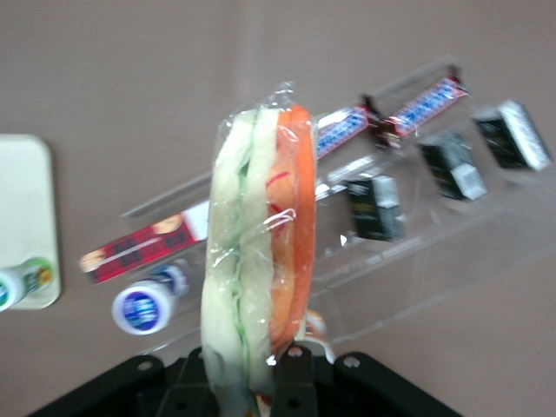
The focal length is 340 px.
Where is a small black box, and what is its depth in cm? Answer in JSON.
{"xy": [446, 155], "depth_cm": 35.4}
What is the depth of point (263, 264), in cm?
11.2
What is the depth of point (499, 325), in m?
0.524
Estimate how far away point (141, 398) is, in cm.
9.7
